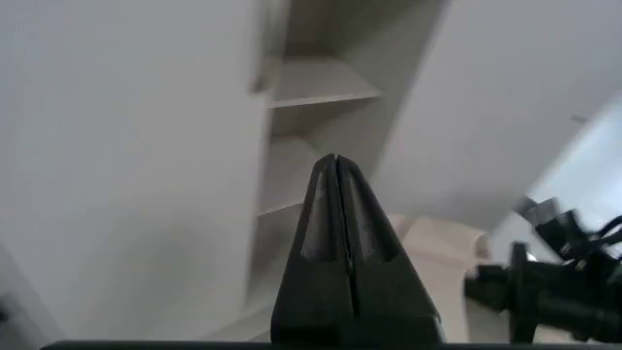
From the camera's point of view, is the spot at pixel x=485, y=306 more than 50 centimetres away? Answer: No
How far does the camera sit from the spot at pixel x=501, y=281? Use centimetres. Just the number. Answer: 32.4
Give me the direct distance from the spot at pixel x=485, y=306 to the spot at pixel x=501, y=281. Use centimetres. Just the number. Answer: 3.1
